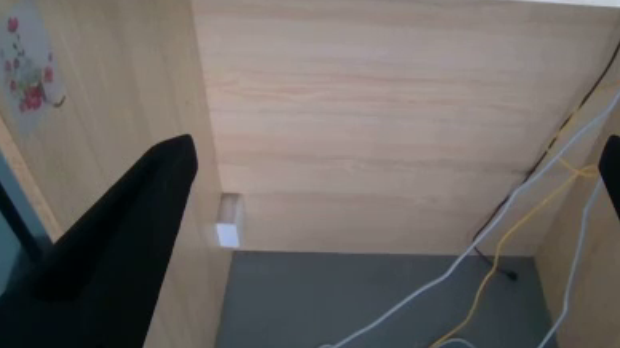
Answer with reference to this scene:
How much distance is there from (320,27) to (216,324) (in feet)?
2.066

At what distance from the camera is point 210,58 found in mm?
881

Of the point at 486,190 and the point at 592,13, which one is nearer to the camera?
the point at 592,13

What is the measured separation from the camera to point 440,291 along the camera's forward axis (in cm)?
118.2

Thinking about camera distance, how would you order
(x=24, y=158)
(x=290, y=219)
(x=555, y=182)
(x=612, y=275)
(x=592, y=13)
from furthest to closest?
(x=290, y=219)
(x=555, y=182)
(x=612, y=275)
(x=592, y=13)
(x=24, y=158)

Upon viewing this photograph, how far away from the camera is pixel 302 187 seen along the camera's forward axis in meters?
1.094

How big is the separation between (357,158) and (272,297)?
374mm

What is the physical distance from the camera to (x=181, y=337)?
2.803ft

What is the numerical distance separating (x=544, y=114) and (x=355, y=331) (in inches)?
22.83

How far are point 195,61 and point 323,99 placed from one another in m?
0.219

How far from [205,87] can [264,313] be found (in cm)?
50.7

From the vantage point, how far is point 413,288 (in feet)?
3.903

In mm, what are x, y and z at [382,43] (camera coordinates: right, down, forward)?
(117, -205, 848)

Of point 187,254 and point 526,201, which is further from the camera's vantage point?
point 526,201

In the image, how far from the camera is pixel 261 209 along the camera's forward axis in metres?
1.144

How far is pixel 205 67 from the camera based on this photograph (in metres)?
0.895

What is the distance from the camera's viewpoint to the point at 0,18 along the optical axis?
1.183 feet

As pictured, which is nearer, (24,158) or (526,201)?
(24,158)

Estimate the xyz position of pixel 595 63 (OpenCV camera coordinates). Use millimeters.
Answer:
(472, -183, 851)

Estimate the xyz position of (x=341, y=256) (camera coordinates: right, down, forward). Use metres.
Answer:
(0.075, 0.191, 1.241)

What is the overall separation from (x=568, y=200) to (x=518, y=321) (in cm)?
28.6

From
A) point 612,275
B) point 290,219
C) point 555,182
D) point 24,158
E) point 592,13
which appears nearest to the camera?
point 24,158

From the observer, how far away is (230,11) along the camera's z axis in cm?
82.0
